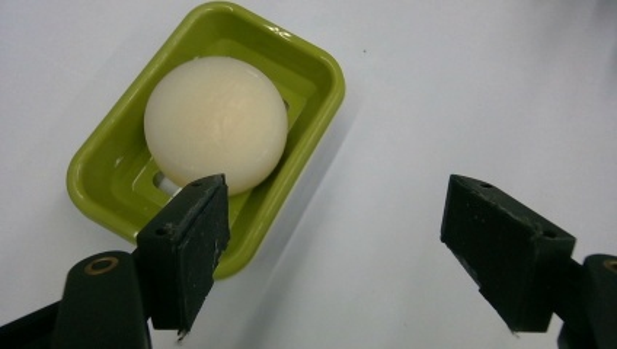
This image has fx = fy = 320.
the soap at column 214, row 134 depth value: 14.1 cm
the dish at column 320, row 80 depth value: 17.8 cm
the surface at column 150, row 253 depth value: 6.5 cm
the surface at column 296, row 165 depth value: 15.3 cm
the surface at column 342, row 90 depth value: 16.6 cm
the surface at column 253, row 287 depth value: 17.0 cm
